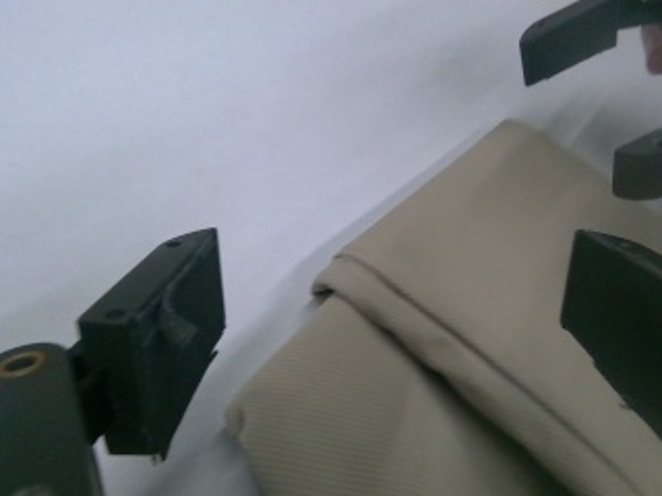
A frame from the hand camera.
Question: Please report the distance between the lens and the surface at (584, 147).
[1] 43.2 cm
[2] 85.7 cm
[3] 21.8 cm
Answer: 3

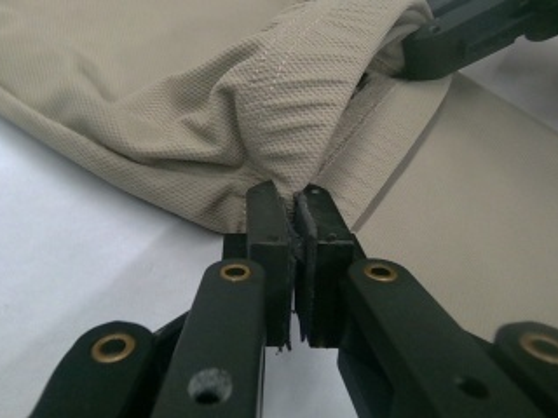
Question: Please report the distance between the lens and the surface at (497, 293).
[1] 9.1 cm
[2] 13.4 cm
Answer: 2

